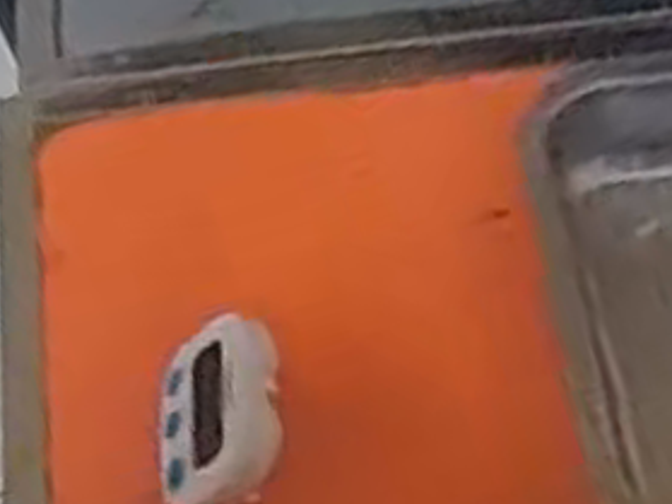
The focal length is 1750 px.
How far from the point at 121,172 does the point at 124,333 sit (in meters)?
0.068

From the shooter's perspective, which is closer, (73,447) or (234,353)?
(234,353)

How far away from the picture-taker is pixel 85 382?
705 mm

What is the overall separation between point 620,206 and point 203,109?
17.8cm

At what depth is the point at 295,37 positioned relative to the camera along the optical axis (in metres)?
0.774

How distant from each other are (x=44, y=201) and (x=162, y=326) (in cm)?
7.2

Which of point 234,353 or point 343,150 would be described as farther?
point 343,150

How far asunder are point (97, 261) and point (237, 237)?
0.190 feet

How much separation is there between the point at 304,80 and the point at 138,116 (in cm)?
7.7

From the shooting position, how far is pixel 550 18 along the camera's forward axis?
30.51 inches

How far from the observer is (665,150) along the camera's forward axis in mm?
711

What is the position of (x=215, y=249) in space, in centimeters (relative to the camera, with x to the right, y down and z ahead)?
(-4.9, -0.1, 71.5)

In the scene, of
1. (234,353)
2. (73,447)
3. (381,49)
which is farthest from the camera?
(381,49)

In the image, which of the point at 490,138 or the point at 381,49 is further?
the point at 381,49

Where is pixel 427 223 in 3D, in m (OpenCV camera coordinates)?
(0.037, -0.012, 0.710)

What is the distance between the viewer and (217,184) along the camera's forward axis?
720 mm

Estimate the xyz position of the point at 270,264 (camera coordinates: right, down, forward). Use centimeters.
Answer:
(-2.7, 0.5, 71.5)

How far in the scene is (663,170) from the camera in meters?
0.712

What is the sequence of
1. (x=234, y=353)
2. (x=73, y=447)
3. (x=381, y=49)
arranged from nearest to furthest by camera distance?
(x=234, y=353)
(x=73, y=447)
(x=381, y=49)

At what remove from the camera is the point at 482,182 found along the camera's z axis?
70.5cm

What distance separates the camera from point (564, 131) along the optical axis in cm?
69.7

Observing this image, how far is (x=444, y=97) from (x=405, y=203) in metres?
0.049

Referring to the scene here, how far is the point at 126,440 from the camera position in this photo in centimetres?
70.0
